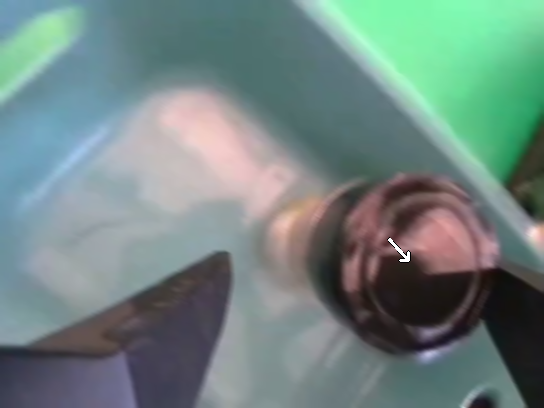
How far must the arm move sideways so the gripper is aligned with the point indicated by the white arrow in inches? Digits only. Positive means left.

-0.4

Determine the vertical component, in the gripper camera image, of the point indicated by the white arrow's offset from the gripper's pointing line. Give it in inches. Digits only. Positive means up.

0.5

